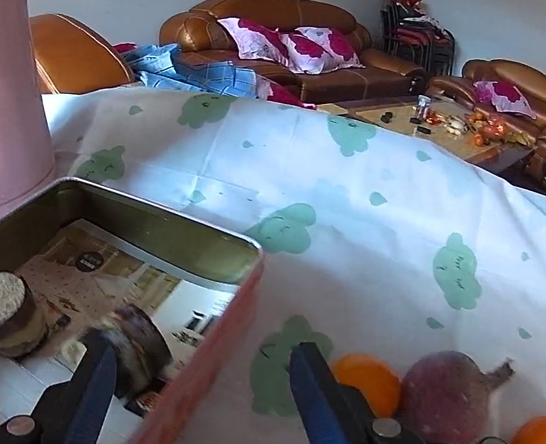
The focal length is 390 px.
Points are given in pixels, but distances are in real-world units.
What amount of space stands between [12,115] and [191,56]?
81.24 inches

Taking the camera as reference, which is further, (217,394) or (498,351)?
(498,351)

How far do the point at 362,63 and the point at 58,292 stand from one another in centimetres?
329.3

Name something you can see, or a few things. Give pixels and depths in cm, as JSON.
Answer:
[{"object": "purple round root", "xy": [450, 399], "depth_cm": 14.7}]

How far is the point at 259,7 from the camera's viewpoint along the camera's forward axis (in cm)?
254.9

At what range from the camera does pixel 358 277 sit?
26.6cm

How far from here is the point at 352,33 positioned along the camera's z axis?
3225 millimetres

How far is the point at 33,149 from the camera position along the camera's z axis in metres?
0.28

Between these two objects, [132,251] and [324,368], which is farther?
[132,251]

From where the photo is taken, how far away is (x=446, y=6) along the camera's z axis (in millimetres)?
3427

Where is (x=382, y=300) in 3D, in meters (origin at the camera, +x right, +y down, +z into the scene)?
(0.075, 0.051, 0.252)

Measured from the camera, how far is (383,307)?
9.70 inches

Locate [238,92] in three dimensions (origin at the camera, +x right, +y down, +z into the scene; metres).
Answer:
(-0.115, -0.487, 1.403)

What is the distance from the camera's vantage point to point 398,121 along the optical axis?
1.65 meters

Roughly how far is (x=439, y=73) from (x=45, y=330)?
414.6 cm

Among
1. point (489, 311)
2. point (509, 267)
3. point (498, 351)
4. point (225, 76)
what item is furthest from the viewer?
point (225, 76)

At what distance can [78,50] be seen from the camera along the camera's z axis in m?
1.05

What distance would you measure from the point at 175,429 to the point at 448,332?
18.5 cm
